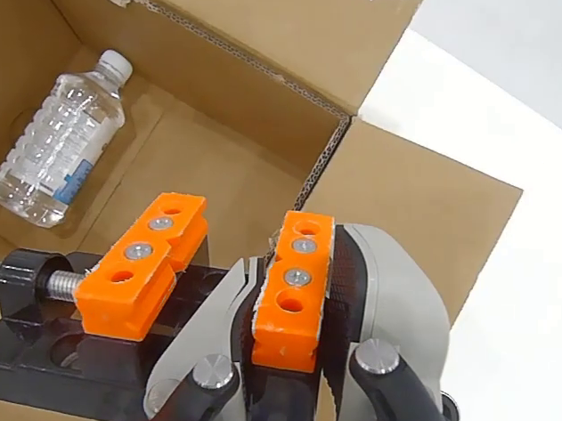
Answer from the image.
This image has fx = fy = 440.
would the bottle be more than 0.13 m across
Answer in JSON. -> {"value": false}
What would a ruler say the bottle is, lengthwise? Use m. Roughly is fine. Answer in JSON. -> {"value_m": 0.19}
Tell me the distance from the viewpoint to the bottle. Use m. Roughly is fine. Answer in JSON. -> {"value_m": 0.40}
